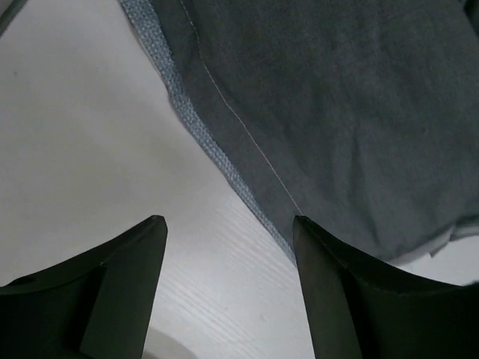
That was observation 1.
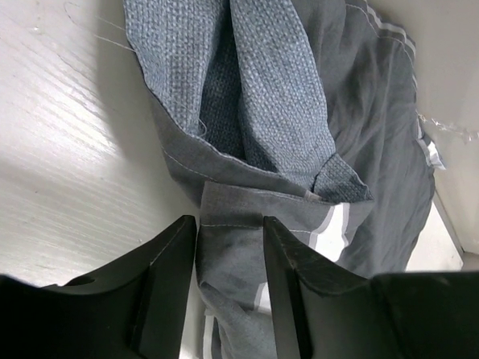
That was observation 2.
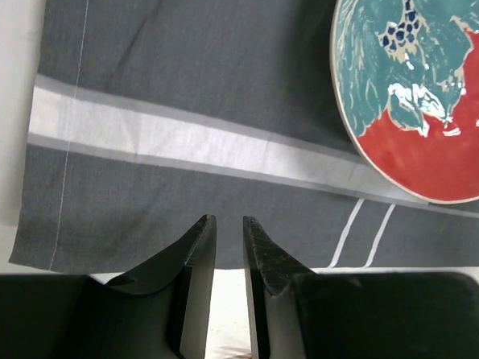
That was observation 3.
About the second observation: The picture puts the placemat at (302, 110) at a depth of seven inches.
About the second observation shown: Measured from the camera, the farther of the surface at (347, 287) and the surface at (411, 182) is the surface at (411, 182).
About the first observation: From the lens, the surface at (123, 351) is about four inches away.
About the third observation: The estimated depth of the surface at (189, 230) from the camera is five inches.
